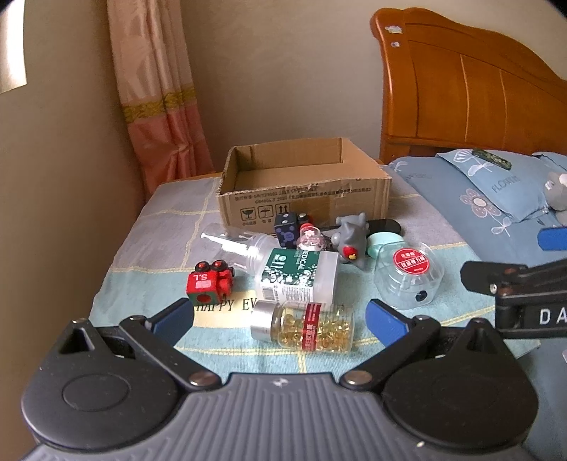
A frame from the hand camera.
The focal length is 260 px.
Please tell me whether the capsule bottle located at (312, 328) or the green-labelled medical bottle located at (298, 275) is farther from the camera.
The green-labelled medical bottle, it's more distant.
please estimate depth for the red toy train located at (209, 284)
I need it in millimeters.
It's roughly 281 mm from the lens.
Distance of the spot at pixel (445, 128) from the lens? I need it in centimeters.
It's about 81.3 cm away.
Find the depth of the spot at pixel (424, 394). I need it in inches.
Somewhere near 1.9 in.
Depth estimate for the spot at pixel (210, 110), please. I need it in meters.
The depth is 0.949 m.
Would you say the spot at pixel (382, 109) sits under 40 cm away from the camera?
no
